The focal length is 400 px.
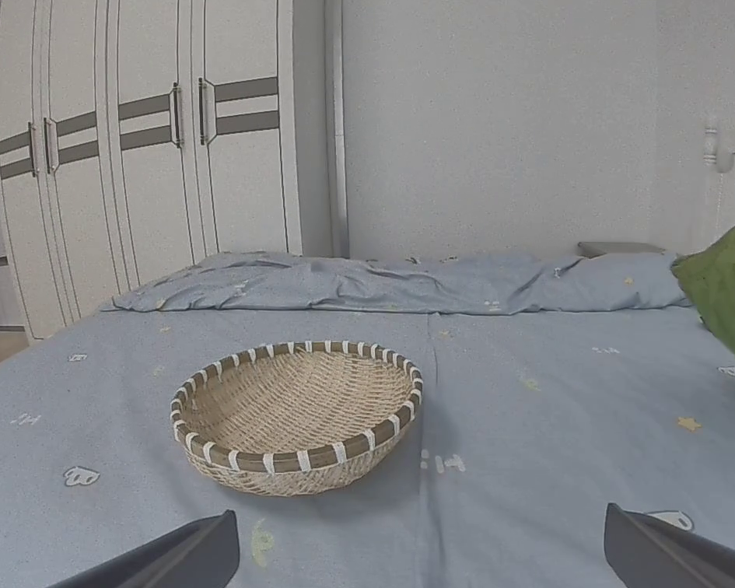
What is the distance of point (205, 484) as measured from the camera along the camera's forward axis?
382 millimetres

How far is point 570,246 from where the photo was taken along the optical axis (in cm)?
179.8

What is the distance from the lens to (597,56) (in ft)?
5.140

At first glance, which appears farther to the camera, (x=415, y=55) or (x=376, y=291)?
(x=415, y=55)

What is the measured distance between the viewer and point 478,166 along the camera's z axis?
179.6 centimetres

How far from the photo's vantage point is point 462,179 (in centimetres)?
182.3

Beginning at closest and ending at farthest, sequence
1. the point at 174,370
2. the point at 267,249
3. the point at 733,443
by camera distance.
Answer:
the point at 733,443 → the point at 174,370 → the point at 267,249

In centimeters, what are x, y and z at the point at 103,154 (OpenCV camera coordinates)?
(-108.1, -56.9, 146.8)

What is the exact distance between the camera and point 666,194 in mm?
1550

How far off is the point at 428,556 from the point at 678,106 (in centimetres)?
200.3

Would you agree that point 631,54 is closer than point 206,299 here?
No

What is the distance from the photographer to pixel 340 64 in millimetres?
1741

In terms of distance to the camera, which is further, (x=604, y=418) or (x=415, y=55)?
(x=415, y=55)

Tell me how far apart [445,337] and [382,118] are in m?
1.407

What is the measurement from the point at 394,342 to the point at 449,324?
0.460ft

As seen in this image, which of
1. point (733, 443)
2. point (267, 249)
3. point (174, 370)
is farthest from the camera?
point (267, 249)

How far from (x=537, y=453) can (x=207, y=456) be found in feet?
1.088

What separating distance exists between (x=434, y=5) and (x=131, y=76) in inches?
52.42

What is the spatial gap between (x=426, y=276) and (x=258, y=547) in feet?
2.415

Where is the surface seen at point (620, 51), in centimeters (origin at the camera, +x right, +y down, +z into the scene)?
(117.2, -119.8, 153.8)

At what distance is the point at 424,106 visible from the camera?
176.6 cm

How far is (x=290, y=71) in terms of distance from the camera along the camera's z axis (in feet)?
4.304

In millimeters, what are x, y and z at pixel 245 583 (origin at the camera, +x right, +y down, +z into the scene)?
(-102, 223, 266)
